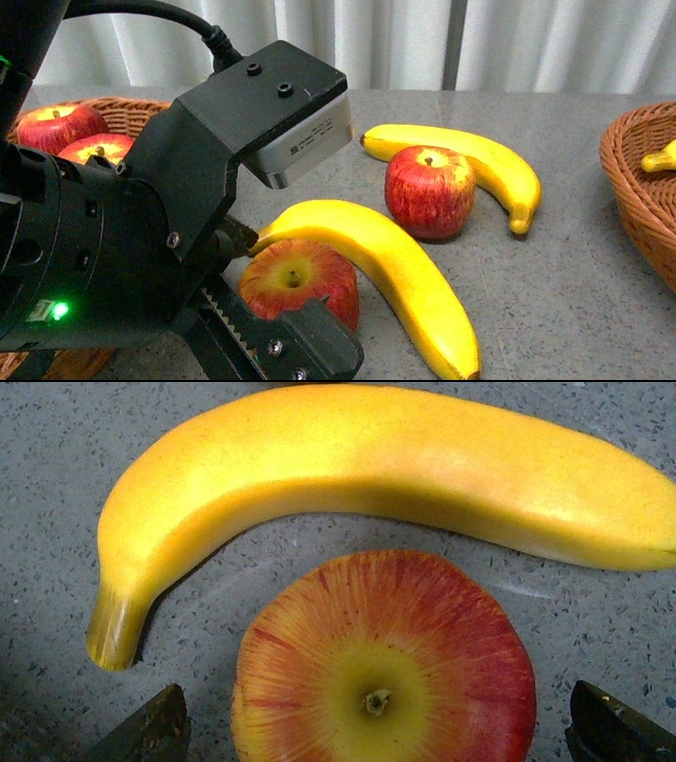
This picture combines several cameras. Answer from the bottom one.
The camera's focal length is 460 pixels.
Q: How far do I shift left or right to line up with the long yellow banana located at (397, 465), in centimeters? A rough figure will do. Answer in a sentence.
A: Relative to the jaws, the side-to-side position of the long yellow banana located at (397, 465) is 1 cm to the right.
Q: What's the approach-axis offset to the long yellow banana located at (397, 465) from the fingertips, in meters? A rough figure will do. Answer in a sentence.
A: The gripper's remaining advance to be level with the long yellow banana located at (397, 465) is 0.06 m.
